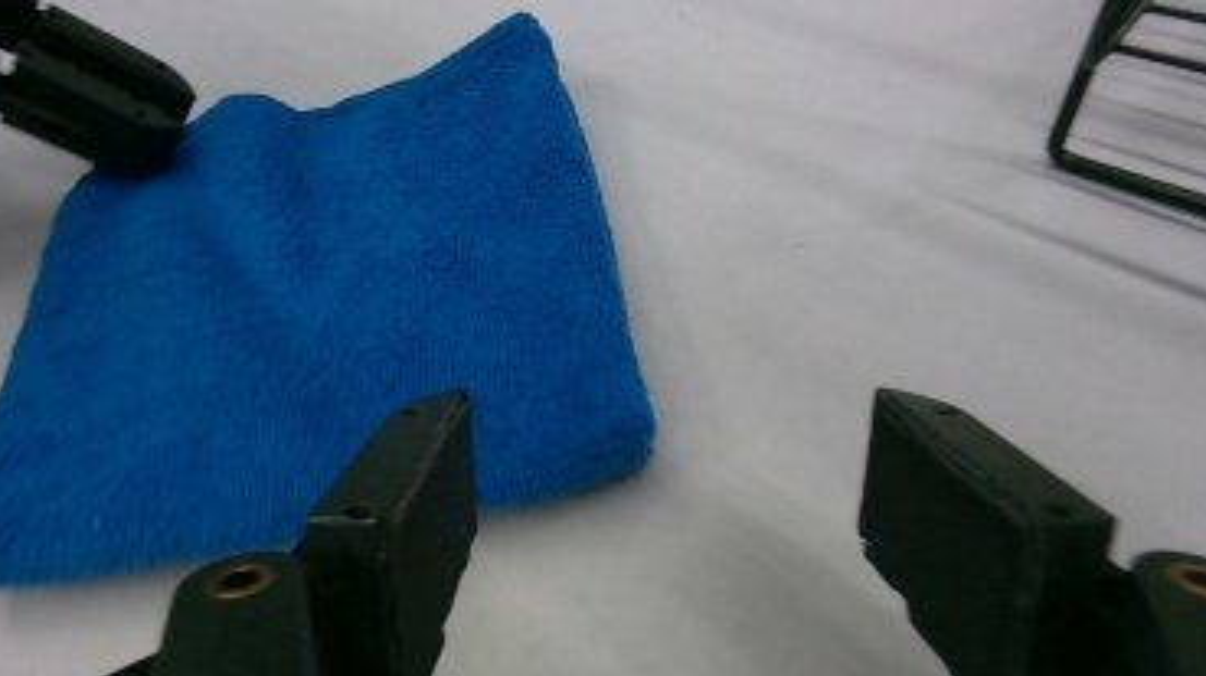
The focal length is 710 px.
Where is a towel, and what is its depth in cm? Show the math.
Location: (361, 262)
Edge pixels: (3, 383), (611, 239)
Apparent size = sqrt((611 - 3)**2 + (383 - 239)**2) = 625 px
Actual size ~ 15.7 cm
Distance from the camera = focal length * actual size / apparent size = 710 * 15.7 / 625 = 17.8 cm
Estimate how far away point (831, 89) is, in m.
0.217
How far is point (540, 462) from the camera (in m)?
0.149
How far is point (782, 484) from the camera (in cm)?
14.7
